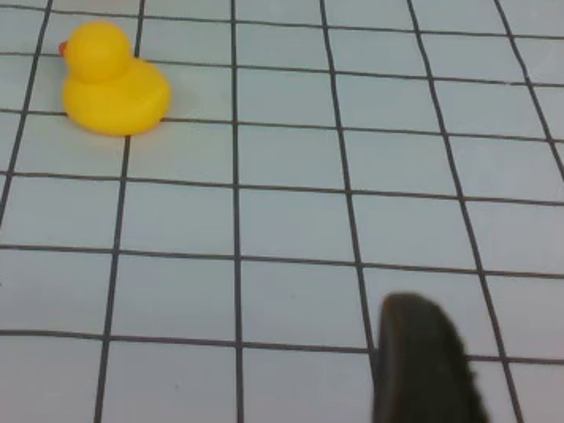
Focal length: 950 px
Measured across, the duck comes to 5.4cm.
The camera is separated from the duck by 43.6cm.
